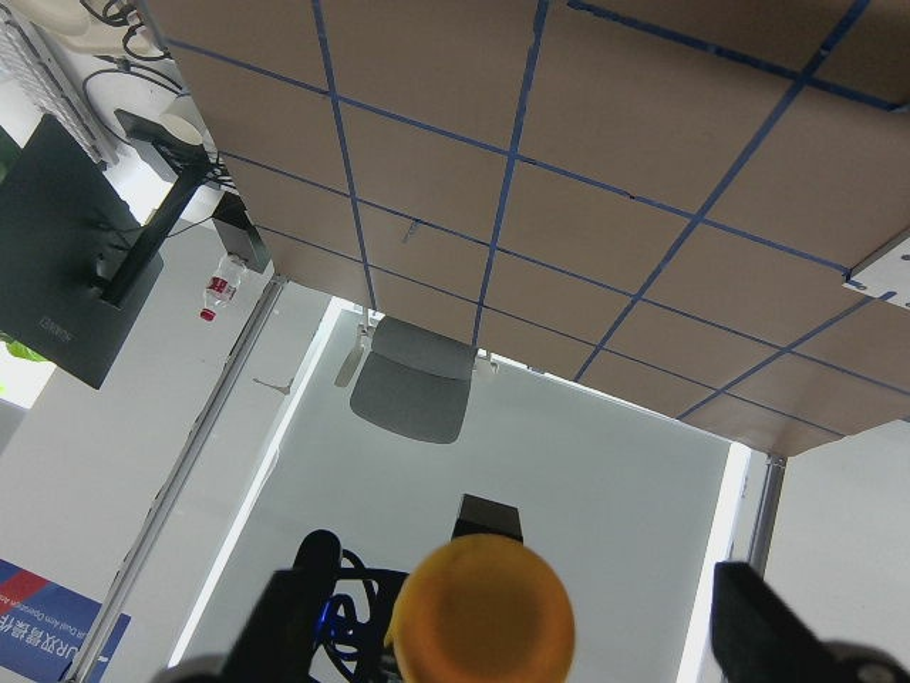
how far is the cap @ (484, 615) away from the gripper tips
25mm
